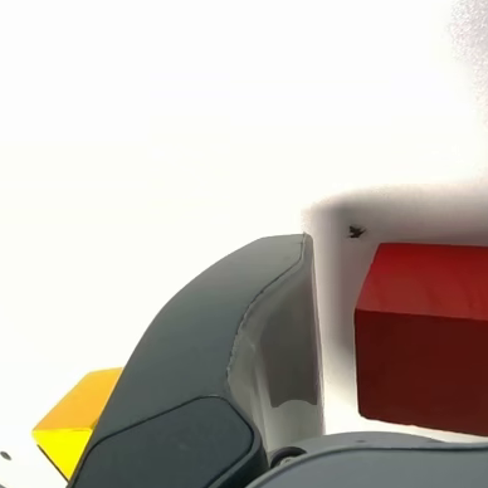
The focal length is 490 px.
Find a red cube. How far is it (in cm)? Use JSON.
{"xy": [437, 336], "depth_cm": 12.1}
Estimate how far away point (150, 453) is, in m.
0.068
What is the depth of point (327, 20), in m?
0.130
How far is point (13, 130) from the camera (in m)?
0.180
